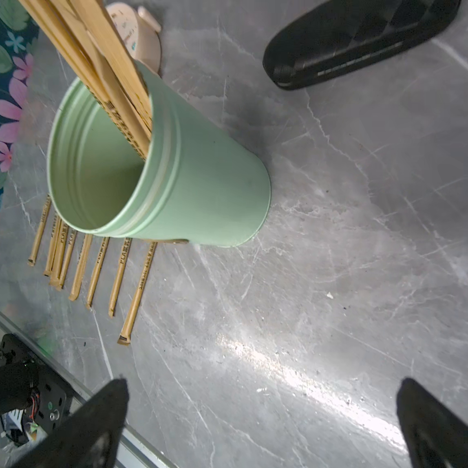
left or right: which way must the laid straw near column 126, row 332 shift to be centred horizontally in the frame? right
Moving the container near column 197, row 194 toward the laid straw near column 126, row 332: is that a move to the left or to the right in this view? left
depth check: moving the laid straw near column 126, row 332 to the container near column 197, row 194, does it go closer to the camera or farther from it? closer
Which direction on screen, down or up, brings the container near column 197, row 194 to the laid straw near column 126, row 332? down
